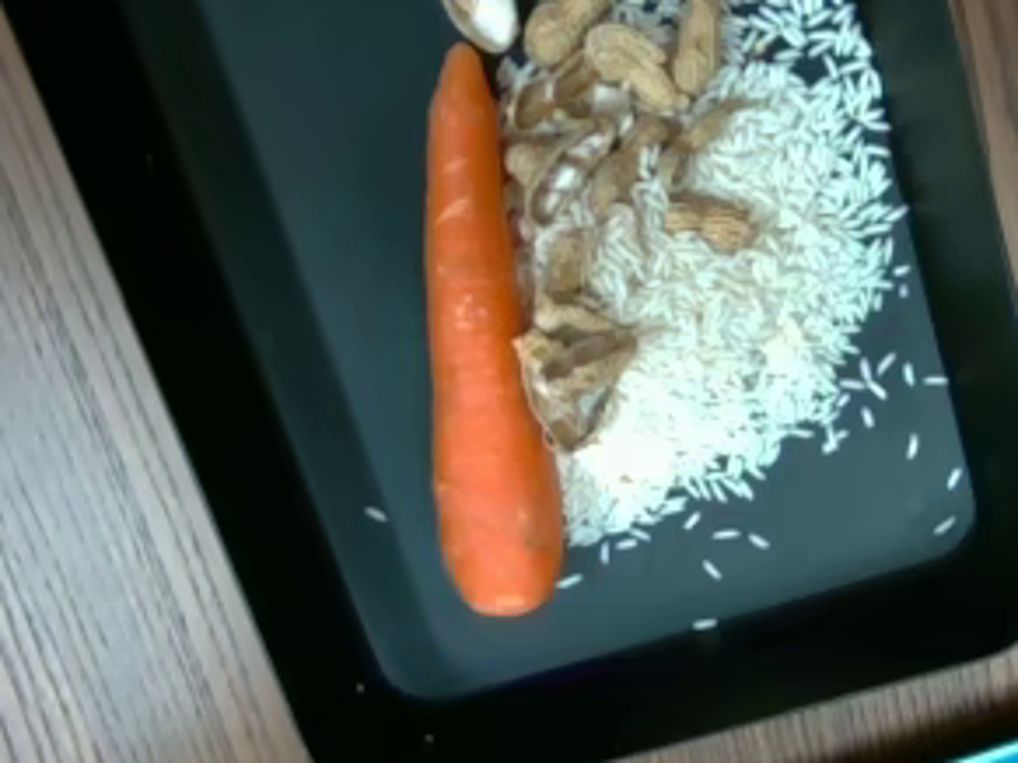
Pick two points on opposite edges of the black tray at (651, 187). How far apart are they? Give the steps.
Physical size ≈ 19.3 cm
Endpoints: (137, 327), (967, 102)
Size in pixels = √((967 − 137)² + (327 − 102)²) = 860 px
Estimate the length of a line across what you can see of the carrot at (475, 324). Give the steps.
Physical size ≈ 12.9 cm
Endpoints: (443, 67), (512, 612)
Size in pixels = √((512 − 443)² + (612 − 67)²) = 549 px
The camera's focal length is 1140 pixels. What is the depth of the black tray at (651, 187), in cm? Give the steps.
Distance from the camera = focal length × physical size ÷ size in pixels = 1140 × 19.3 ÷ 860 = 25.6 cm
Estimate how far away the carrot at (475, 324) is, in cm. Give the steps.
Distance from the camera = focal length × physical size ÷ size in pixels = 1140 × 12.9 ÷ 549 = 26.8 cm
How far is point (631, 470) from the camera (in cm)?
28.9
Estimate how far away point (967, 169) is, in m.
0.25
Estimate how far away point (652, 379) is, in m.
0.27
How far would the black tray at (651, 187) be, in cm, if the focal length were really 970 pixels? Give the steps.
Distance from the camera = focal length × physical size ÷ size in pixels = 970 × 19.3 ÷ 860 = 21.8 cm
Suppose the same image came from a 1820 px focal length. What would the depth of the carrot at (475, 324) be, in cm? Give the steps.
Distance from the camera = focal length × physical size ÷ size in pixels = 1820 × 12.9 ÷ 549 = 42.8 cm
